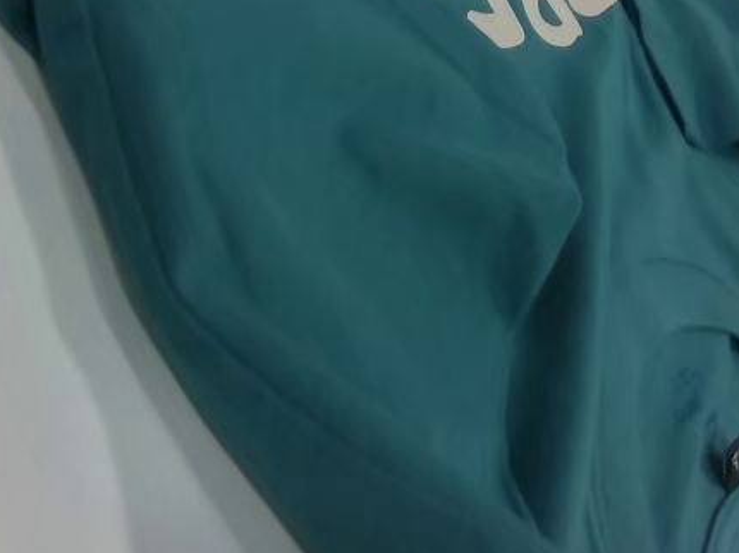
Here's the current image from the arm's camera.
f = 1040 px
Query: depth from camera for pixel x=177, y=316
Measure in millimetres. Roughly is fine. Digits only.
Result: 192
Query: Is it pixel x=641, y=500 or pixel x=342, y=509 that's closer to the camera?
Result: pixel x=342, y=509
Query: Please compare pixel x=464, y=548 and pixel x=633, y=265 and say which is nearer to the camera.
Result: pixel x=464, y=548
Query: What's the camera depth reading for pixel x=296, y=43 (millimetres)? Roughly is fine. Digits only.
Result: 246
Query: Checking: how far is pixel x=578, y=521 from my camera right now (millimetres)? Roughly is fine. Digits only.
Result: 255
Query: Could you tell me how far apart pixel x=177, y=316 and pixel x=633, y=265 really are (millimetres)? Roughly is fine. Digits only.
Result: 192
